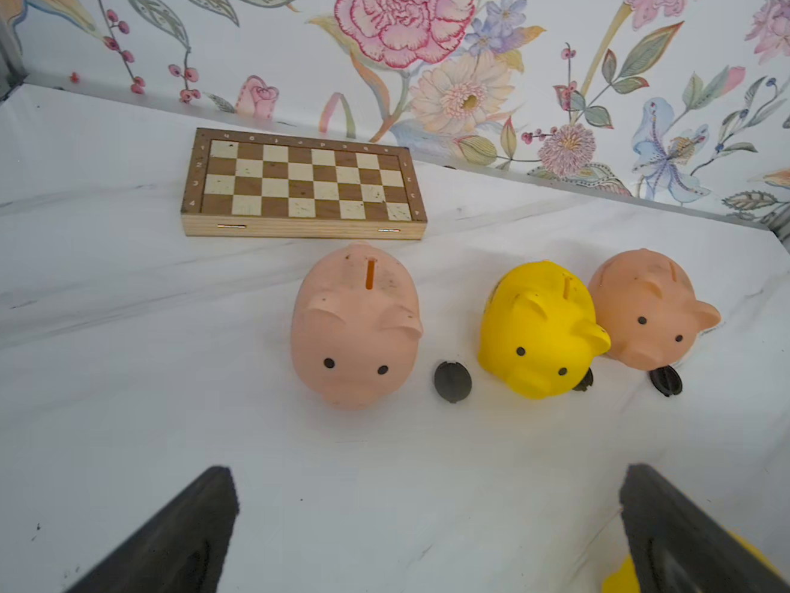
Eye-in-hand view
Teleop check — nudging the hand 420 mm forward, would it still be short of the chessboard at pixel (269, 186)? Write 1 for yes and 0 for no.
0
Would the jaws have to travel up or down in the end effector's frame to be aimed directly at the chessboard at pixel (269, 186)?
down
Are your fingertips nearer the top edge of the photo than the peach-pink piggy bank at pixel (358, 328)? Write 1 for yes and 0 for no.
0
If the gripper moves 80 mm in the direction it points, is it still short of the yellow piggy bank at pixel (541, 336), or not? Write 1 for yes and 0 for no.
1
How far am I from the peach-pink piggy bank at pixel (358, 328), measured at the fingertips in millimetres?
approximately 179 mm
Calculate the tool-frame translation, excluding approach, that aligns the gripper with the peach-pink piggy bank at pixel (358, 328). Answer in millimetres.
left: 48 mm; down: 70 mm
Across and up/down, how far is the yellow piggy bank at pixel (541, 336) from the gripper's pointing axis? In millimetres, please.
right: 87 mm; down: 105 mm
